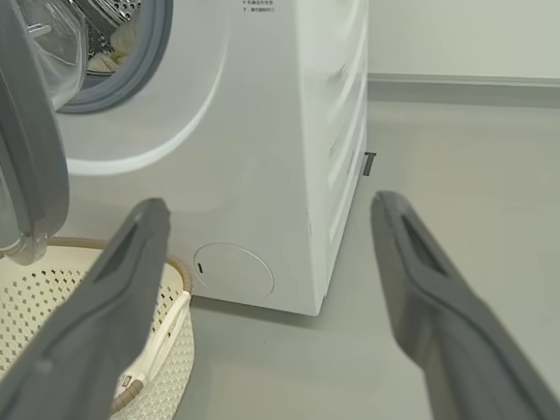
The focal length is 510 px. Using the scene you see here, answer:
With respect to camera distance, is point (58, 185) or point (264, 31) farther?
point (264, 31)

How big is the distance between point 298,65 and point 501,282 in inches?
18.69

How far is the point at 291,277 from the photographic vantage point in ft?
2.145

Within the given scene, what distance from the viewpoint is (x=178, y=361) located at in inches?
23.40

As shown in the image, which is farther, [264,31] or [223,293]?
[223,293]

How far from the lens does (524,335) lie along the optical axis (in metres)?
0.677

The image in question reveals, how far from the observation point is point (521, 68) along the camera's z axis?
3.483 feet

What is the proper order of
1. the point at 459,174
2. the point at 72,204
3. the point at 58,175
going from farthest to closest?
the point at 459,174, the point at 72,204, the point at 58,175

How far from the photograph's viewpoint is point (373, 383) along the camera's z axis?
644 mm

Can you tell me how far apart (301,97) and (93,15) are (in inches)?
19.08

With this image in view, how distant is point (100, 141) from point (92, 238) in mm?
160

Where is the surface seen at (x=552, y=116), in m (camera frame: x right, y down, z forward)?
(0.585, -0.200, 1.093)

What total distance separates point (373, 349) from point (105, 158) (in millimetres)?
414

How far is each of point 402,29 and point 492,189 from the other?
39.3 cm

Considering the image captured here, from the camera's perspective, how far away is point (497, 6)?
0.989 m

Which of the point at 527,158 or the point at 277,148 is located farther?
the point at 527,158

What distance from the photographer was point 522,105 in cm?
114.0

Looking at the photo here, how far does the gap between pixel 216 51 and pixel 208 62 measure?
0.054 ft

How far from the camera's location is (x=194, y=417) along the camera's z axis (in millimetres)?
628

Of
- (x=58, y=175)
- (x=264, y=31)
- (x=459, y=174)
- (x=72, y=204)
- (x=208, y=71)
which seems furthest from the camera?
(x=459, y=174)

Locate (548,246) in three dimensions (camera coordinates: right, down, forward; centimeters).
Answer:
(40.6, 5.5, 79.6)

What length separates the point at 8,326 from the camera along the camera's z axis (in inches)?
27.12

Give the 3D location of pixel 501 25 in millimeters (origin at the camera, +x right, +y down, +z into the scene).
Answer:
(452, -374, 1012)
